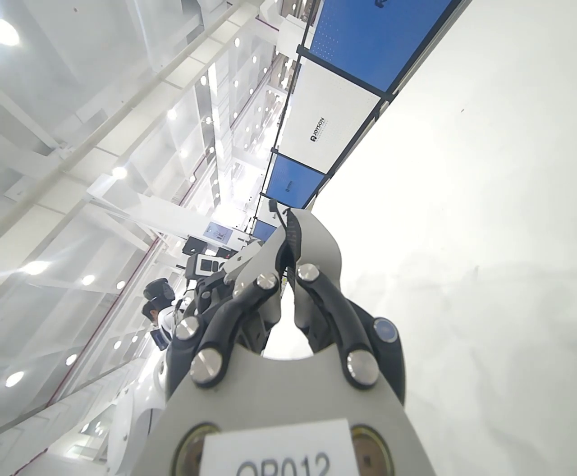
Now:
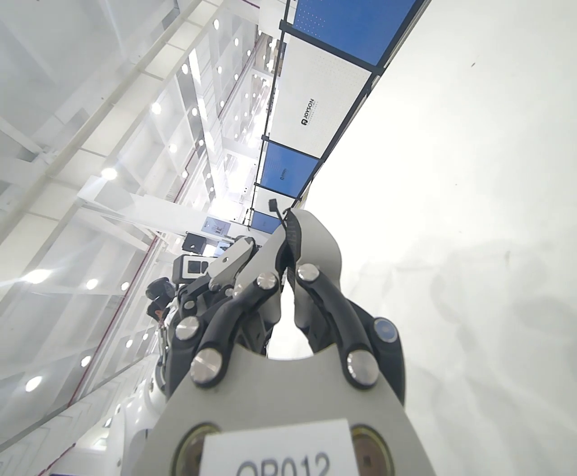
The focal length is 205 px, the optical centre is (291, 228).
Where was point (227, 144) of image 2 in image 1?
[237, 153]
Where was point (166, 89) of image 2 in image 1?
[184, 97]
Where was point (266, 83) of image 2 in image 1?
[279, 99]
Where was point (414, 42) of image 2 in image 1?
[421, 78]
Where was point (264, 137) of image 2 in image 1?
[273, 149]
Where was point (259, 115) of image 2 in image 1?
[270, 128]
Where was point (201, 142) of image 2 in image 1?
[211, 149]
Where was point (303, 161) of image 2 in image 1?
[309, 175]
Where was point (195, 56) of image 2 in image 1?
[214, 69]
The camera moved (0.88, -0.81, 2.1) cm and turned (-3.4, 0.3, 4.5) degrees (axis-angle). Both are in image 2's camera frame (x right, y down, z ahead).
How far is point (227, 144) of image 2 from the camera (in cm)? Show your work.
Match in image 1: (237, 153)
Lens distortion: small
Corrected for the turn = (237, 153) rotated by (3.4, -0.3, -4.5) degrees = (228, 143)
Disparity in x = 228 - 227 = 1 px, too small to triangulate
Depth by eye ~ 640.6 cm
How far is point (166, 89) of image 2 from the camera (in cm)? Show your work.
Match in image 1: (184, 97)
Lens distortion: small
Corrected for the turn = (184, 97) rotated by (3.4, -0.3, -4.5) degrees = (167, 88)
Disparity in x = 167 - 166 = 1 px, too small to triangulate
Depth by eye ~ 505.0 cm
